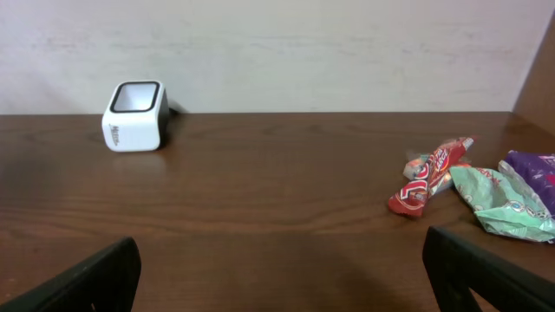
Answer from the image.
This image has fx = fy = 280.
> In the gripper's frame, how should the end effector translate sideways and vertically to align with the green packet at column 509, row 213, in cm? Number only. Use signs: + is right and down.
24.8, 10.8
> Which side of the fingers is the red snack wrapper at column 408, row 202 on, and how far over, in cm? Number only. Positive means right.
15.6
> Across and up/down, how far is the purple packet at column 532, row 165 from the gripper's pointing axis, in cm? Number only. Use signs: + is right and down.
32.5, 8.8
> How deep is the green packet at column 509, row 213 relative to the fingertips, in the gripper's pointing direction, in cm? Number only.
17.3
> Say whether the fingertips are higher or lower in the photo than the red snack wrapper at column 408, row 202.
lower
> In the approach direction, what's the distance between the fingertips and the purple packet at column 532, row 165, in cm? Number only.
24.6
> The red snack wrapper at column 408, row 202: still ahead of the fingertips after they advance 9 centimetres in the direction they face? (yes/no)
yes
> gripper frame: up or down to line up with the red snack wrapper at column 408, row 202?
down
